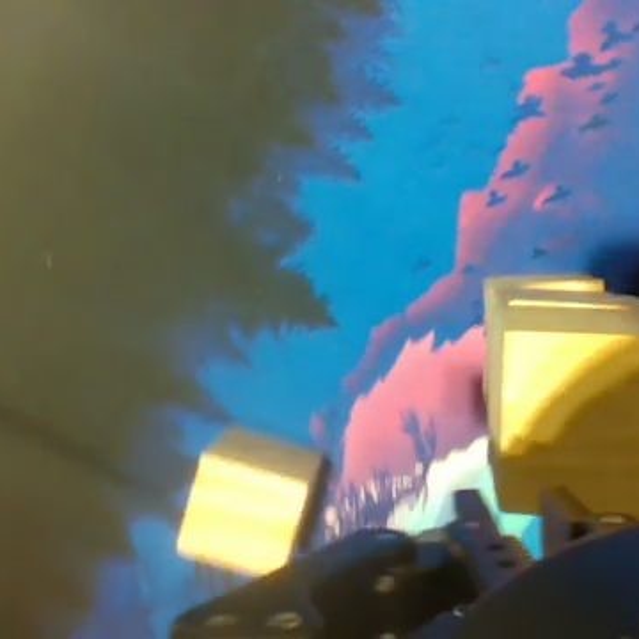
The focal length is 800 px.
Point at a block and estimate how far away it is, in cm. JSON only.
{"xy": [261, 478], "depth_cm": 43.3}
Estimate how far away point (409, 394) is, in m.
0.48
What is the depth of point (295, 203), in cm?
46.6
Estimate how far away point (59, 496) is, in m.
0.50
